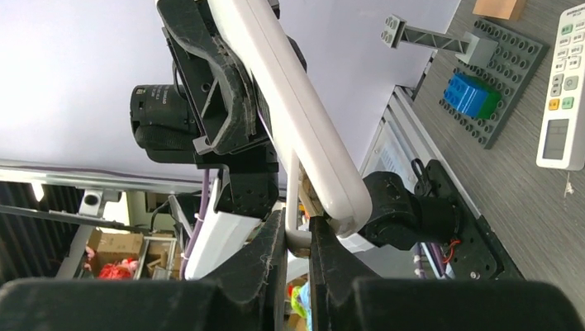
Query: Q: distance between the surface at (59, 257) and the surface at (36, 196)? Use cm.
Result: Approx. 89.5 cm.
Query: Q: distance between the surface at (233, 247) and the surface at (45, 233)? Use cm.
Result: Approx. 434.9 cm.
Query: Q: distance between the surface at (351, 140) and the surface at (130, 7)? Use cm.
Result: Approx. 47.5 cm.
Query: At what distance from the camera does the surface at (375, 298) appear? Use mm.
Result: Approx. 32 mm.
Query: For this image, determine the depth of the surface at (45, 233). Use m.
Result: Approx. 3.872 m.
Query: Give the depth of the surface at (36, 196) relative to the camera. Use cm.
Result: Approx. 362.4 cm.
